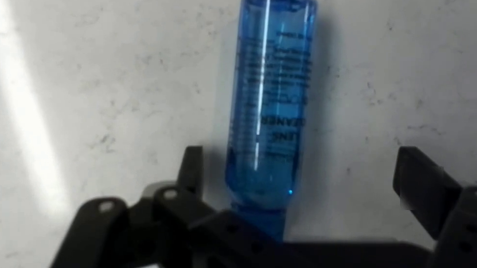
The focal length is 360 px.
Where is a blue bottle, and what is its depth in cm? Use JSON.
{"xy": [271, 99], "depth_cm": 13.8}
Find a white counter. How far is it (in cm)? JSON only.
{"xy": [428, 42], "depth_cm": 17.0}
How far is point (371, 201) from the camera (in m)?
0.17
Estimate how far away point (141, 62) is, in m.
0.16
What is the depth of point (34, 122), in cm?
15.6
